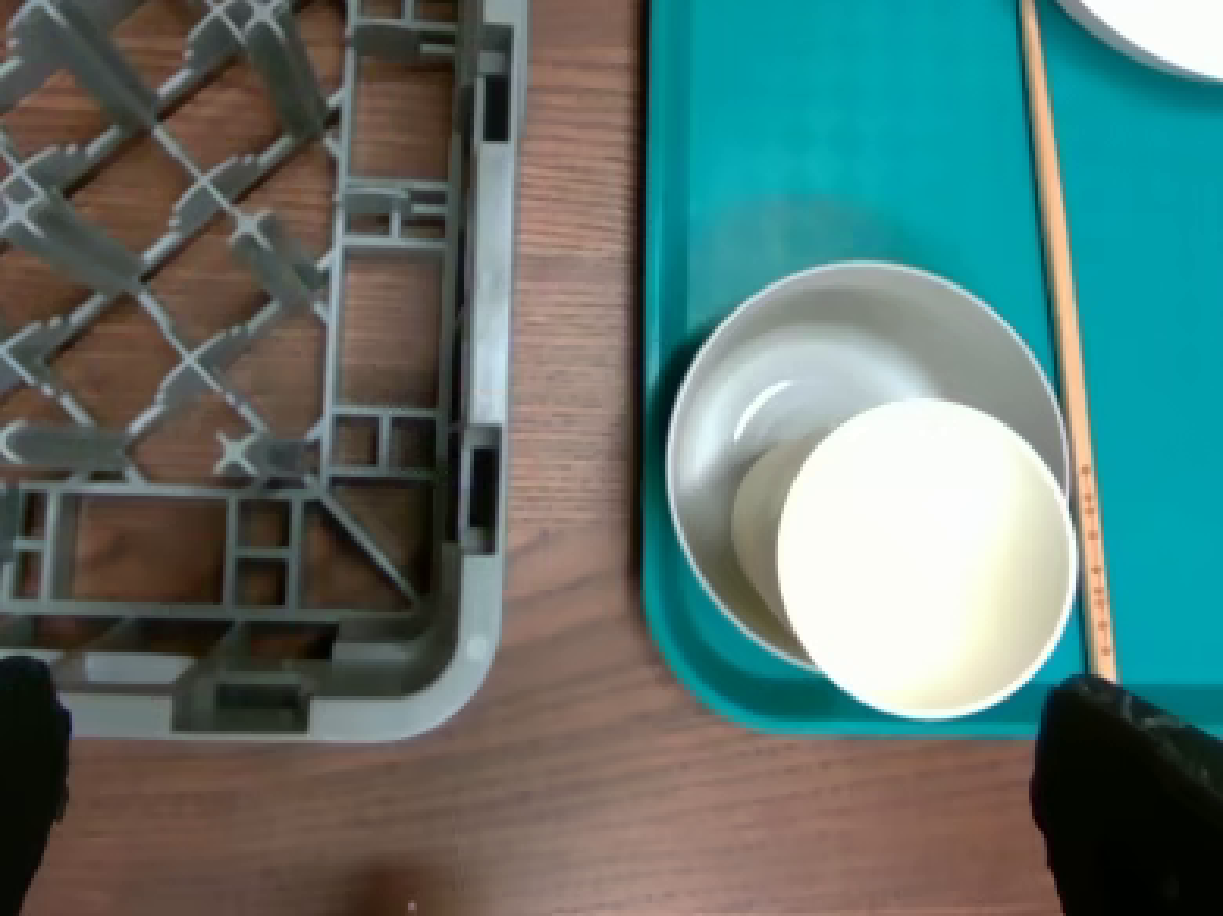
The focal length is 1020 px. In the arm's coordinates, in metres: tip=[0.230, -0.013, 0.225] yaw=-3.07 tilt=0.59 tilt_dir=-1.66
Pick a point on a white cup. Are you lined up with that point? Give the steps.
White cup: at (904, 528)
Spot straight below the gripper: (485, 582)
Error right in the picture ≈ 0.102 m
Error up in the picture ≈ 0.012 m
Picture right, in the arm's axes = (cos(yaw), sin(yaw)) = (cos(-3.07), sin(-3.07)) = (-0.997, -0.072)
Picture up, in the arm's axes = (-sin(yaw), cos(yaw)) = (0.072, -0.997)
Move = error right × picture right + error up × picture up = 0.102 × (-0.997, -0.072) + 0.012 × (0.072, -0.997) = (-0.101, -0.019) m
Goal = tip + move = (0.230, -0.013) + (-0.101, -0.019) = (0.129, -0.032) m
Length of the move = √((-0.101)² + (-0.019)²) = 0.103 m
Lined up (within 0.02 m)? 0.103 ≥ 0.02, so no
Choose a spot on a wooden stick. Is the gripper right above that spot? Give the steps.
Wooden stick: at (1030, 7)
Spot straight below the gripper: (485, 582)
Error right in the picture ≈ 0.193 m
Error up in the picture ≈ 0.191 m
Picture right, in the arm's axes = (cos(yaw), sin(yaw)) = (cos(-3.07), sin(-3.07)) = (-0.997, -0.072)
Picture up, in the arm's axes = (-sin(yaw), cos(yaw)) = (0.072, -0.997)
Move = error right × picture right + error up × picture up = 0.193 × (-0.997, -0.072) + 0.191 × (0.072, -0.997) = (-0.179, -0.204) m
Goal = tip + move = (0.230, -0.013) + (-0.179, -0.204) = (0.051, -0.217) m
Length of the move = √((-0.179)² + (-0.204)²) = 0.271 m
Lined up (within 0.02 m)? 0.271 ≥ 0.02, so no
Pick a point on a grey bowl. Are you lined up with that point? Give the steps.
Grey bowl: at (860, 334)
Spot straight below the gripper: (485, 582)
Error right in the picture ≈ 0.121 m
Error up in the picture ≈ 0.070 m
Picture right, in the arm's axes = (cos(yaw), sin(yaw)) = (cos(-3.07), sin(-3.07)) = (-0.997, -0.072)
Picture up, in the arm's axes = (-sin(yaw), cos(yaw)) = (0.072, -0.997)
Move = error right × picture right + error up × picture up = 0.121 × (-0.997, -0.072) + 0.070 × (0.072, -0.997) = (-0.116, -0.079) m
Goal = tip + move = (0.230, -0.013) + (-0.116, -0.079) = (0.114, -0.092) m
Length of the move = √((-0.116)² + (-0.079)²) = 0.140 m
Lined up (within 0.02 m)? 0.140 ≥ 0.02, so no
